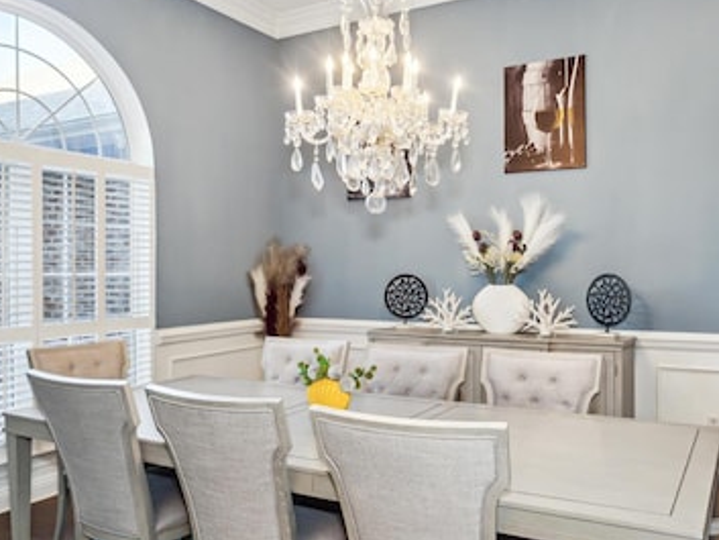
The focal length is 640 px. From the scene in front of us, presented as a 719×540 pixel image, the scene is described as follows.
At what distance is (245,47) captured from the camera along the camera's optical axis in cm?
502

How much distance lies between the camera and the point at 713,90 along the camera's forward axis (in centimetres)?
372

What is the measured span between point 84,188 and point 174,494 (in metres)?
2.17

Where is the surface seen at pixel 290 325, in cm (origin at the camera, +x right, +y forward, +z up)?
(-53, 503, -43)

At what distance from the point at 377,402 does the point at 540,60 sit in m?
2.72

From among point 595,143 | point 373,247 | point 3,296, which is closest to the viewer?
point 3,296

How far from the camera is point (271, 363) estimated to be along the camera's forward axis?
3612mm

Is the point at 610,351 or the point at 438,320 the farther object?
the point at 438,320

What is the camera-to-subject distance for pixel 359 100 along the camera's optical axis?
2757mm

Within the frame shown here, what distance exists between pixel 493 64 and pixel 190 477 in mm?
3503

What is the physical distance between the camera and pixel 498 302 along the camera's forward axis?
3.96 meters

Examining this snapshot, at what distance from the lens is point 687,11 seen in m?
3.80

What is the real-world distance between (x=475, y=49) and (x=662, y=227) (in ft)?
5.84

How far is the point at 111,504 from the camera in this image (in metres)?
2.28

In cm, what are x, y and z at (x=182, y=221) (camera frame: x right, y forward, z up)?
(-123, 454, 34)

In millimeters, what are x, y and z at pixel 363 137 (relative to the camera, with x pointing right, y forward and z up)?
(23, 2794, 576)

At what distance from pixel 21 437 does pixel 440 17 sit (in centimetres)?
373

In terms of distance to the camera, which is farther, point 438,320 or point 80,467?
point 438,320

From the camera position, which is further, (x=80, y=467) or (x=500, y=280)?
(x=500, y=280)

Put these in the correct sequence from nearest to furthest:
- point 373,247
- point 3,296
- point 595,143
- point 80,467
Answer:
point 80,467 < point 3,296 < point 595,143 < point 373,247

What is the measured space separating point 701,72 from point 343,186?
8.47 ft

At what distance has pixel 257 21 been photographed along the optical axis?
5059 millimetres

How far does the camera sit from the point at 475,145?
448 centimetres
